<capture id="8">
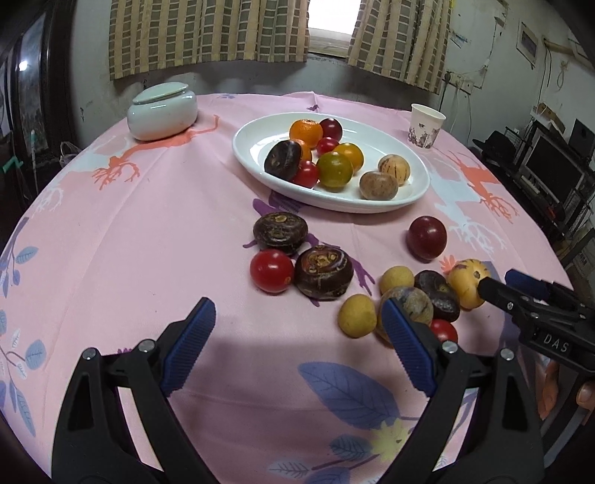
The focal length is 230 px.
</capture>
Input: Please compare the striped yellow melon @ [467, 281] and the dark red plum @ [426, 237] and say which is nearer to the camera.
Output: The striped yellow melon
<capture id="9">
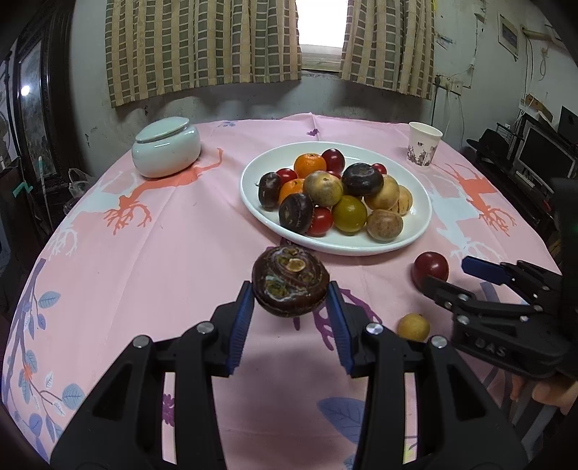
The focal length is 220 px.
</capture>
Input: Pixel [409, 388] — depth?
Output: 123 mm
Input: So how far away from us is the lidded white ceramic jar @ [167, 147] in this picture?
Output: 312 mm
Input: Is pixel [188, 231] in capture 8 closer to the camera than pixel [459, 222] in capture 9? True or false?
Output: True
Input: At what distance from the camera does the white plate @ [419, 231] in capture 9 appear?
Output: 204 mm
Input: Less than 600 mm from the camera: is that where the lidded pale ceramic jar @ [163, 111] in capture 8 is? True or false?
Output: True
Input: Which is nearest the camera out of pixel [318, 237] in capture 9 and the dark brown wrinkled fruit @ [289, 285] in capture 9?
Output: The dark brown wrinkled fruit @ [289, 285] in capture 9
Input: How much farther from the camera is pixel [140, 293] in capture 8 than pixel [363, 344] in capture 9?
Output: 68 mm
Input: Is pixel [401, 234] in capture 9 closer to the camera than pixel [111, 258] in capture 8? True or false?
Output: False
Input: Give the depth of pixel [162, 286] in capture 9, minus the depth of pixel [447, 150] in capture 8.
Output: -222 mm
